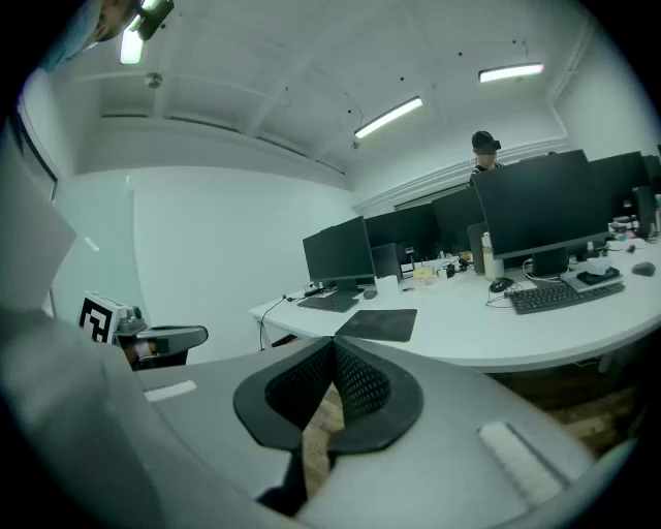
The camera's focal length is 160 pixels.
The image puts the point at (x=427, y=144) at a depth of 2.46 m.
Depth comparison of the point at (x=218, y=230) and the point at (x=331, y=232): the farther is the point at (x=218, y=230).
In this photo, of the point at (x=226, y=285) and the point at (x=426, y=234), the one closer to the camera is the point at (x=426, y=234).
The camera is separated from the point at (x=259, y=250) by 1.95 m.
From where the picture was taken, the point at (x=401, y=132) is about 2.69 m away.
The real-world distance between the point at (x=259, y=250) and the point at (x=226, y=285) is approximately 0.62 m.
